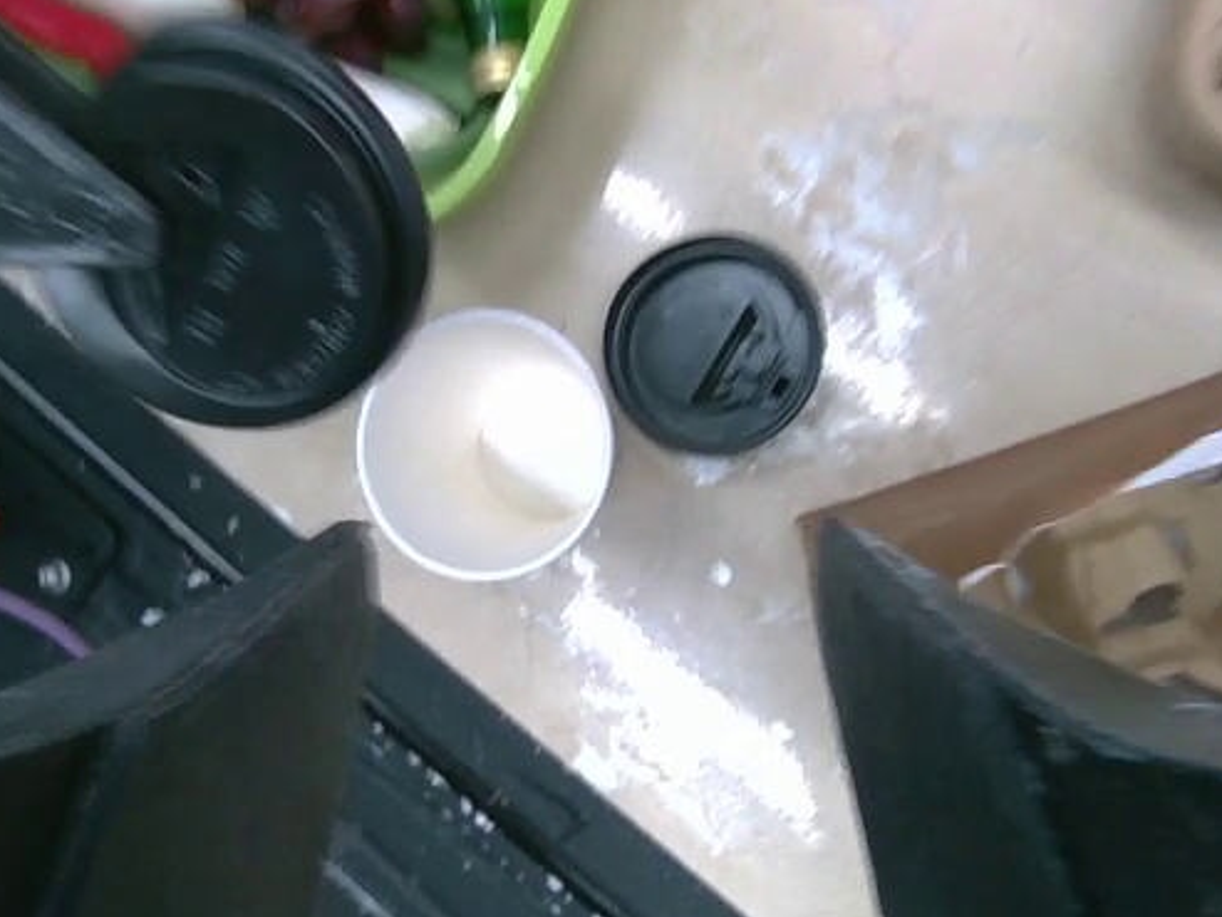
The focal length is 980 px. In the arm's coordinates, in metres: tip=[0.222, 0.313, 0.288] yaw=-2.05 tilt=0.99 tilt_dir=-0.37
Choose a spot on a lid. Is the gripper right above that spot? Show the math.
Lid: at (715, 345)
Going straight down, the gripper lands at: (704, 531)
Offset right in the image ≈ 0.005 m
Offset up in the image ≈ 0.078 m
Image right, in the arm's axes = (cos(yaw), sin(yaw)) = (cos(-2.05), sin(-2.05)) = (-0.461, -0.887)
Image up, in the arm's axes = (-sin(yaw), cos(yaw)) = (0.887, -0.461)
Move = offset right * image right + offset up * image up = 0.005 * (-0.461, -0.887) + 0.078 * (0.887, -0.461) = (0.067, -0.040) m
New position = tip + move = (0.222, 0.313) + (0.067, -0.040) = (0.289, 0.273) m
Distance to move = sqrt(0.067^2 + (-0.040)^2) = 0.078 m
Lined up (within 0.02 m)? 0.078 >= 0.02, so no
